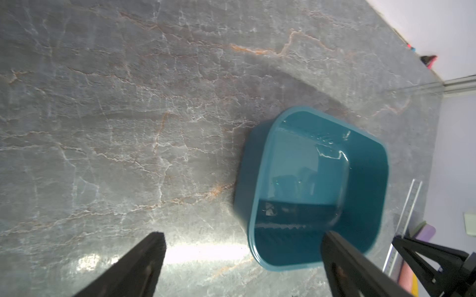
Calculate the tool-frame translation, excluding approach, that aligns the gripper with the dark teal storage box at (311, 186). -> 0.120 m right, 0.094 m down
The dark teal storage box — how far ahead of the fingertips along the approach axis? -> approximately 0.159 m
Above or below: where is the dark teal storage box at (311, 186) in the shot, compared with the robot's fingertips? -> above
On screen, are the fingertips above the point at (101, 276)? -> yes
